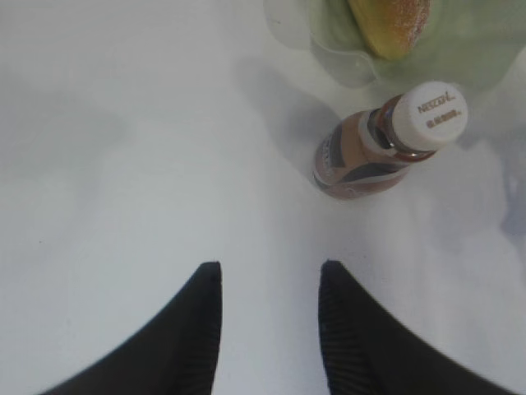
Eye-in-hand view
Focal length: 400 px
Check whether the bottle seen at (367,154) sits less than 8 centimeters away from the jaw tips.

No.

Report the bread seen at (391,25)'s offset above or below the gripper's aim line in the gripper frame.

The gripper should go 7.4 centimeters up.

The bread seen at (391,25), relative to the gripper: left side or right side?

Right, I think.

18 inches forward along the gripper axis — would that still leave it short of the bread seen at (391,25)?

No.

